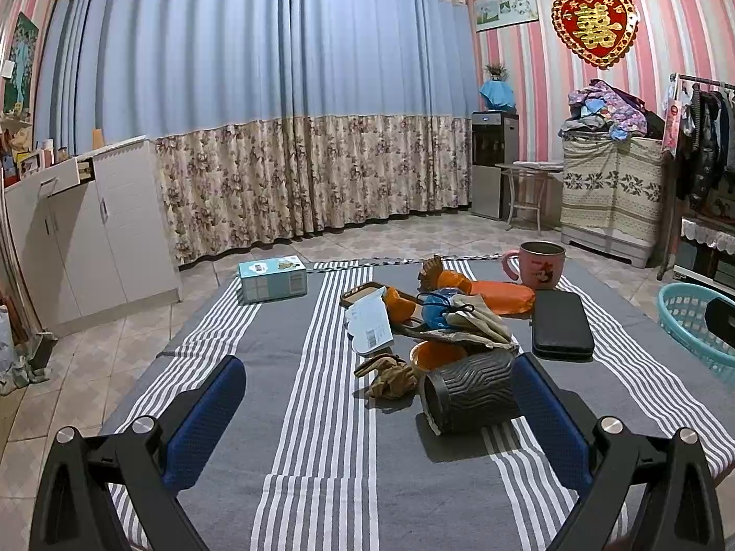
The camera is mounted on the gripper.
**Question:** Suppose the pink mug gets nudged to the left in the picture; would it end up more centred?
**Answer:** Yes

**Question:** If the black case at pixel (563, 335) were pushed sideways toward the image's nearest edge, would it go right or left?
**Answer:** Right

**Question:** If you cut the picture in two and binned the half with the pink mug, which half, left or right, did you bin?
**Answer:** Right

